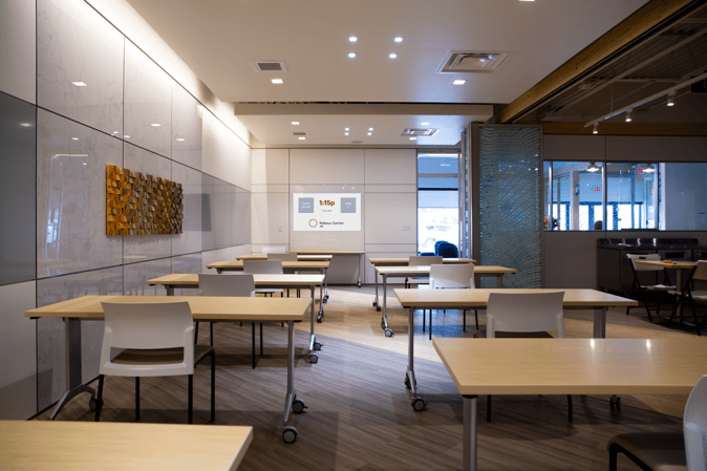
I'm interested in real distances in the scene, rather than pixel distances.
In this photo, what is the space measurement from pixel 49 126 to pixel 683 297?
713 centimetres

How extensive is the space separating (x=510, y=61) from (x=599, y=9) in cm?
124

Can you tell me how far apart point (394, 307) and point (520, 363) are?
205 inches

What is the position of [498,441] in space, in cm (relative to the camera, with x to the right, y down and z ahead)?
(85, 120, 231)

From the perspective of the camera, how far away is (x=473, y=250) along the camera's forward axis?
7160mm

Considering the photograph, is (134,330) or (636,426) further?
(636,426)

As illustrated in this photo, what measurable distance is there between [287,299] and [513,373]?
5.49ft

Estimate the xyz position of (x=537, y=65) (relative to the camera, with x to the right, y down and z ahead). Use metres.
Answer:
(2.31, -2.13, 4.98)

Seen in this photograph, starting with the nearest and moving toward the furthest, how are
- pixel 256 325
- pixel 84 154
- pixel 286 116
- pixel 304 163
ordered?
pixel 84 154 → pixel 256 325 → pixel 286 116 → pixel 304 163

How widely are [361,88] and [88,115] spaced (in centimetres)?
357

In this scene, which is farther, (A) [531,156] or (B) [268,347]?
(A) [531,156]

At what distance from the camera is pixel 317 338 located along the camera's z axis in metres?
4.59

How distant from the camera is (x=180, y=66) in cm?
526

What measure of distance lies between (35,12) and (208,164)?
3608mm

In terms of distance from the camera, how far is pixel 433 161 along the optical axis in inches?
413

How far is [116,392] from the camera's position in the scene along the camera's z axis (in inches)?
120

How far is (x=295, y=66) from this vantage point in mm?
4984

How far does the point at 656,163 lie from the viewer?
7977 millimetres

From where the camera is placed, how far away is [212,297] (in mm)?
2834

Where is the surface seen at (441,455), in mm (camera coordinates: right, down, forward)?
(476, 1197, 2156)

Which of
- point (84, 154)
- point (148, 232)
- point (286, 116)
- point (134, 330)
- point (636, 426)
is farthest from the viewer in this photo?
point (286, 116)

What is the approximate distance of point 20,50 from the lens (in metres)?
2.59

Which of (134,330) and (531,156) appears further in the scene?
(531,156)
